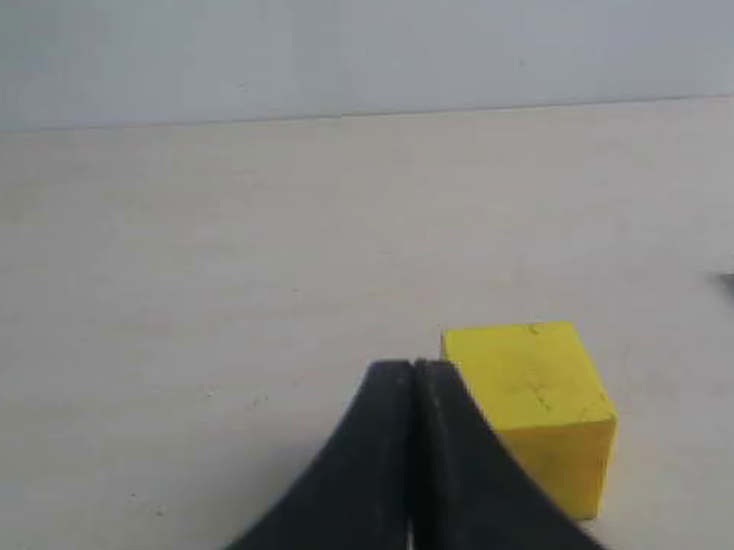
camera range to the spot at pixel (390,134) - 645 mm
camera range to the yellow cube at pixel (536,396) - 300 mm
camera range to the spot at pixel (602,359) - 398 mm
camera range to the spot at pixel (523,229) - 509 mm
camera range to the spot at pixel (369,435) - 92 mm
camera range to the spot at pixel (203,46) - 637 mm
